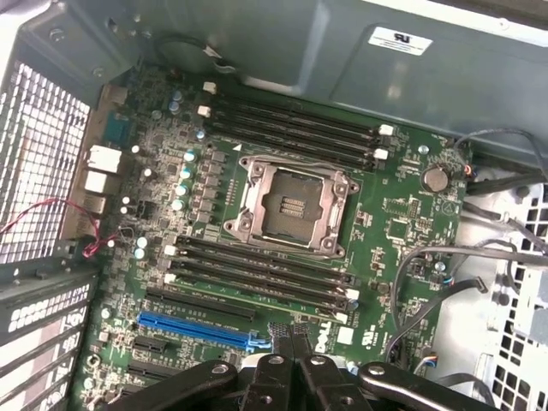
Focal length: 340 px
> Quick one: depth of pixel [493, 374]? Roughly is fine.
approximately 11 in
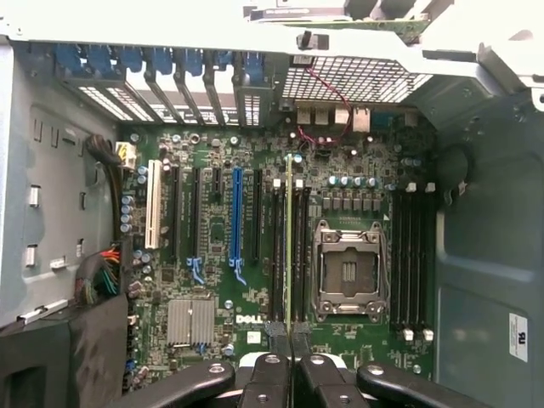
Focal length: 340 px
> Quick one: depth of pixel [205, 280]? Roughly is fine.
approximately 13 in
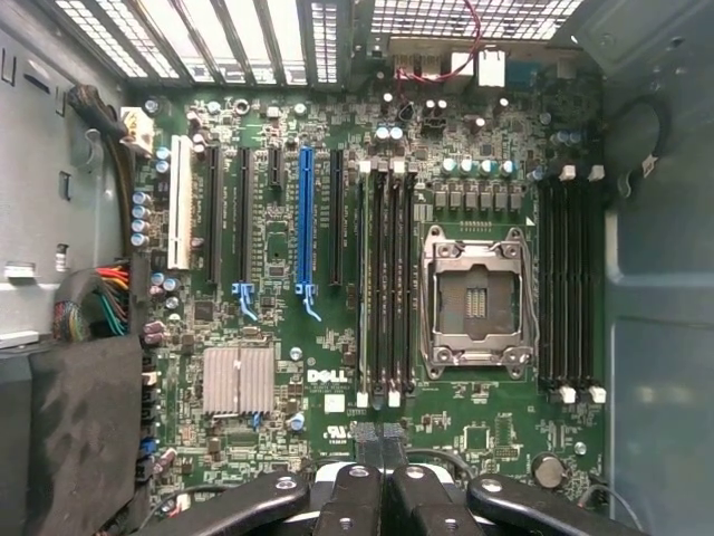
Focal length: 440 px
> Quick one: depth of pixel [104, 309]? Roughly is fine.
approximately 10 in
